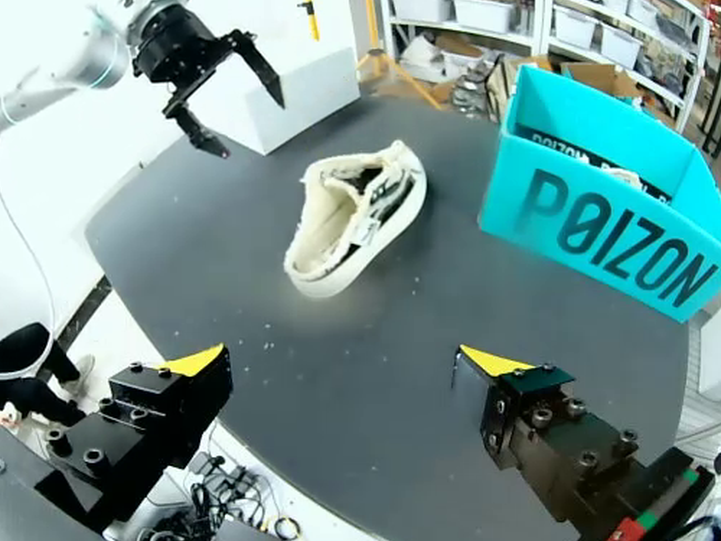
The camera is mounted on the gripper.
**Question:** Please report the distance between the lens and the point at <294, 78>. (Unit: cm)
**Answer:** Estimated at 49.0 centimeters.

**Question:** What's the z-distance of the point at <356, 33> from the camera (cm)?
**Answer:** It's about 179.3 centimeters away.

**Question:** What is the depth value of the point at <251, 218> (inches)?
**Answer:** 18.0 inches or so.

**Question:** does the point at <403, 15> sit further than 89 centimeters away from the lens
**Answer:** yes

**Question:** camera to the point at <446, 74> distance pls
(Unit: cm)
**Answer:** That's 199.2 centimeters.

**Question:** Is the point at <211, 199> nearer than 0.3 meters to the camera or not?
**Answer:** no

